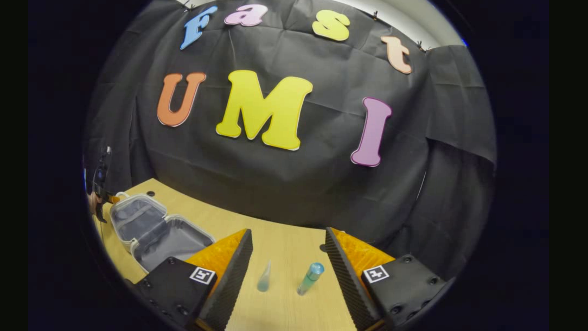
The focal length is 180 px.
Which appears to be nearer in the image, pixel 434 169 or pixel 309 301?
pixel 309 301

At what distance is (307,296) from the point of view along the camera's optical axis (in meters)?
0.387

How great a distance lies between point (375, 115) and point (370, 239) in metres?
0.717

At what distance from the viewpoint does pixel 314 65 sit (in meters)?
0.636

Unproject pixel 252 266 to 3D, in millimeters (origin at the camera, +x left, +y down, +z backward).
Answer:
(132, 372, -483)

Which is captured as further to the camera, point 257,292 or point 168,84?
point 168,84

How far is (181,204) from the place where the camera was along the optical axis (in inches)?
28.37

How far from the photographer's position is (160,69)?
64.8cm

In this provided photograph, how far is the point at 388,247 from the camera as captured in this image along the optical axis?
34.93 inches

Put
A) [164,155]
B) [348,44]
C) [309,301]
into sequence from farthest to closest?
[164,155], [348,44], [309,301]

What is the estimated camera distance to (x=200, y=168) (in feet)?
2.499

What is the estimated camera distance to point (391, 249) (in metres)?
0.866

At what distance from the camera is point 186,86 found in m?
0.674

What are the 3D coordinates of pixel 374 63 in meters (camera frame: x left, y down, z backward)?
(-0.364, -0.523, -0.618)

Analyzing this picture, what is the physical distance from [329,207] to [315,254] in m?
0.262

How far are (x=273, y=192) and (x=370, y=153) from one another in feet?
1.506

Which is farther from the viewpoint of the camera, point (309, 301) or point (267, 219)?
point (267, 219)

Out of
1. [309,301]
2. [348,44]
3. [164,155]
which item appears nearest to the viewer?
[309,301]

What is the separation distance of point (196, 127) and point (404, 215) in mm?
1175

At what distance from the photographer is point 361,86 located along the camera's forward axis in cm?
65.0

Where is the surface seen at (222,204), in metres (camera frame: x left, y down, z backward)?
(0.349, 0.217, -0.806)

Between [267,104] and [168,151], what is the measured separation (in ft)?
1.907

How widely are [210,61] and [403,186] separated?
115.9 centimetres
